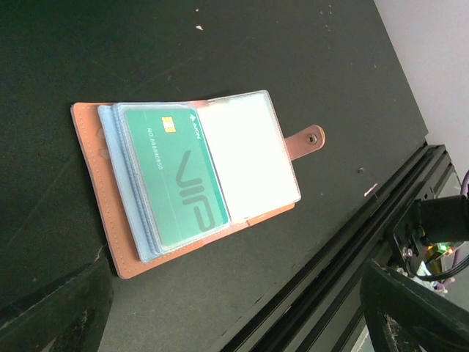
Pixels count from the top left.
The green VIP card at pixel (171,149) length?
9 centimeters
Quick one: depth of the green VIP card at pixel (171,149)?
19 centimeters
